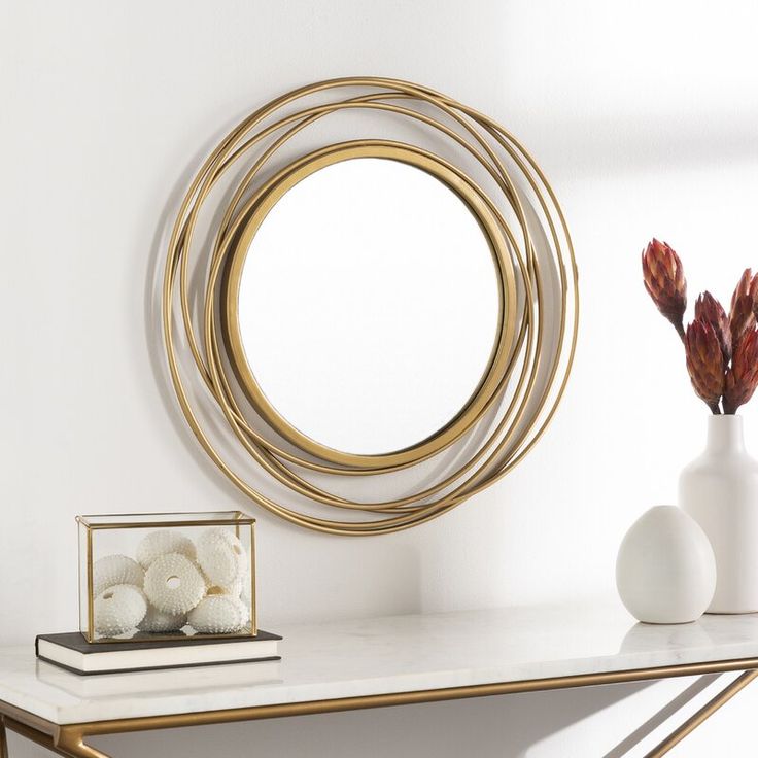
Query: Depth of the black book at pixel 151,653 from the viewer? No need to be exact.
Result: roughly 213cm
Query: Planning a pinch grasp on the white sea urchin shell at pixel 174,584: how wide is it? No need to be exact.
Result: roughly 7cm
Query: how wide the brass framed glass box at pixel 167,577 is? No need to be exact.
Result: roughly 20cm
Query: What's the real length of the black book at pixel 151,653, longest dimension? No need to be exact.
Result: roughly 27cm
